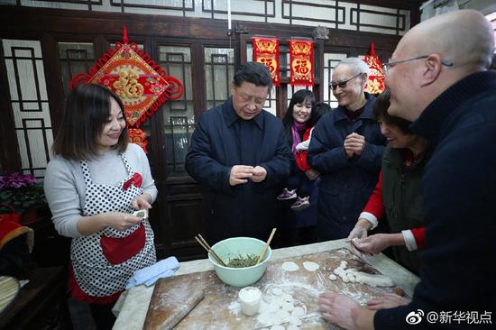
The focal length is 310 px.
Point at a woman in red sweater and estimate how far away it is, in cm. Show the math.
Location: (395, 194)
Opposite edges: (388, 93), (397, 261)
Size in the image = √((397 − 388)² + (261 − 93)²) = 168 px
Actual size ≈ 73.7 cm
Distance from the camera = focal length × actual size ÷ size in the image = 310 × 73.7 ÷ 168 = 136.0 cm
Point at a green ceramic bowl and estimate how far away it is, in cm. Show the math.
Location: (234, 252)
Opposite edges: (212, 263), (270, 257)
Size in the image = √((270 − 212)² + (263 − 257)²) = 58 px
Actual size ≈ 25.7 cm
Distance from the camera = focal length × actual size ÷ size in the image = 310 × 25.7 ÷ 58 = 137.4 cm
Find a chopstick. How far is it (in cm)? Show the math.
Location: (266, 246)
Opposite edges: (256, 264), (275, 228)
Size in the image = √((275 − 256)² + (264 − 228)²) = 41 px
Actual size ≈ 16.7 cm
Distance from the camera = focal length × actual size ÷ size in the image = 310 × 16.7 ÷ 41 = 126.3 cm
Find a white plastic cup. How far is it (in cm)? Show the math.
Location: (250, 300)
Opposite edges: (249, 287), (250, 316)
Size in the image = √((250 − 249)² + (316 − 287)²) = 29 px
Actual size ≈ 9.8 cm
Distance from the camera = focal length × actual size ÷ size in the image = 310 × 9.8 ÷ 29 = 104.8 cm
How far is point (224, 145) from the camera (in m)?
1.876
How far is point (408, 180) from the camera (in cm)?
135.1
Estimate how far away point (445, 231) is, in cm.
75.0
